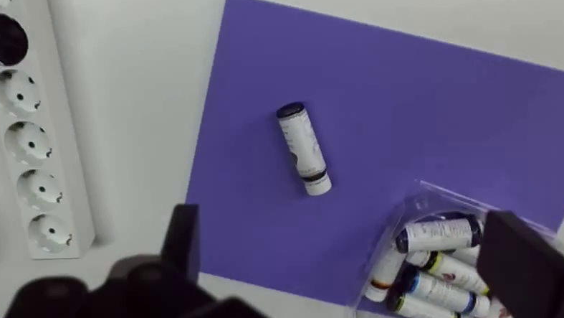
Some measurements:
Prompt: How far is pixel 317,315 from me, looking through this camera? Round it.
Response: roughly 52 cm

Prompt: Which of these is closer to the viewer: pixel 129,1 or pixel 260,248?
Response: pixel 129,1

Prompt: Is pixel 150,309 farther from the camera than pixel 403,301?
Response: no

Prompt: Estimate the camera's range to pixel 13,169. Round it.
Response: roughly 42 cm

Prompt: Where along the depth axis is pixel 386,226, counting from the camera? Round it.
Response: roughly 48 cm

